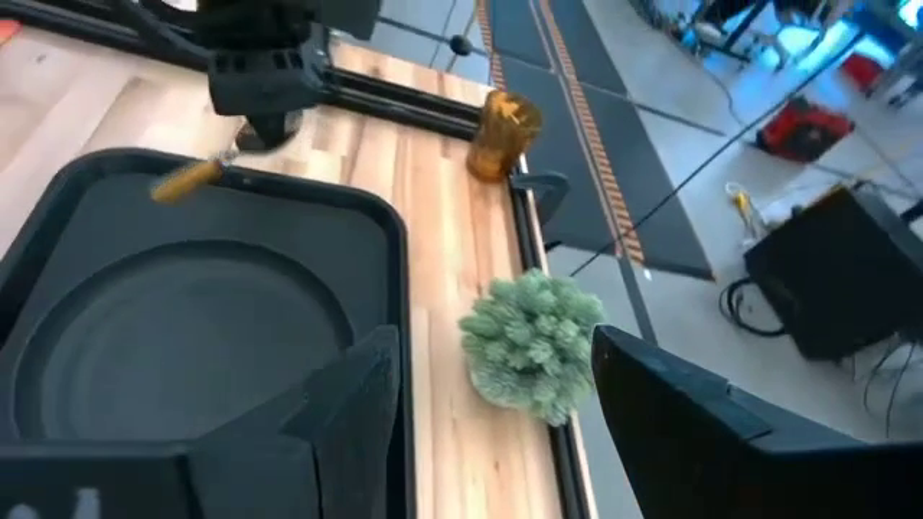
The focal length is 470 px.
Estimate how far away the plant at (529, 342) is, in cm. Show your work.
Actual size: about 12.7 cm
Opposite edges: (507, 405), (552, 279)
Size in the image = sqrt((552 - 507)^2 + (405 - 279)^2) = 134 px
Depth = focal length * actual size / size in the image = 470 * 12.7 / 134 = 44.5 cm
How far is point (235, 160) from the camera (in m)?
0.57
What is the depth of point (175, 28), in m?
0.64
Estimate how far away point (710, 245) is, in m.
2.58
